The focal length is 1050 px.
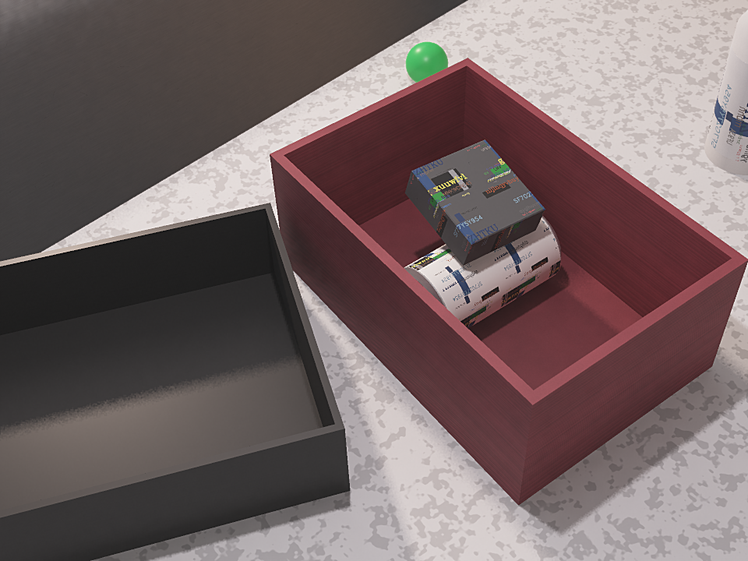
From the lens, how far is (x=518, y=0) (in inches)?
45.55

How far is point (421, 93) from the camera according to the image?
2.838 ft

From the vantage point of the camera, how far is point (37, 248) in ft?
4.00

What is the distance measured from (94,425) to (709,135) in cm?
59.9

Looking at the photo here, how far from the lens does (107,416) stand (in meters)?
0.79

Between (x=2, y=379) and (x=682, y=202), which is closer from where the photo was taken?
(x=2, y=379)

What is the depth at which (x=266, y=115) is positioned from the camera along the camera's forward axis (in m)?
1.38

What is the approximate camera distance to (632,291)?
2.744ft

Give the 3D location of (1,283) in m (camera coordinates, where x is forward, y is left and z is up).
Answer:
(0.808, 0.288, -0.002)

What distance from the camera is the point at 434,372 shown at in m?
0.74

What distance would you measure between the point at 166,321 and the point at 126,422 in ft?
0.33

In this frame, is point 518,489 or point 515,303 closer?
point 518,489

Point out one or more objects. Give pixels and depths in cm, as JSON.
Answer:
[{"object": "box", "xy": [474, 201], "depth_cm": 79.0}]

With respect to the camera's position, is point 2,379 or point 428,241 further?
point 428,241

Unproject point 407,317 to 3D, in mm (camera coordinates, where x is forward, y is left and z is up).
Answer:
(738, -24, -26)

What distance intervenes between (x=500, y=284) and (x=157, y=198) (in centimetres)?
34.1

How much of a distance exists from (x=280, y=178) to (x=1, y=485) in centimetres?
30.6

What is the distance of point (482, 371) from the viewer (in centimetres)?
68.0
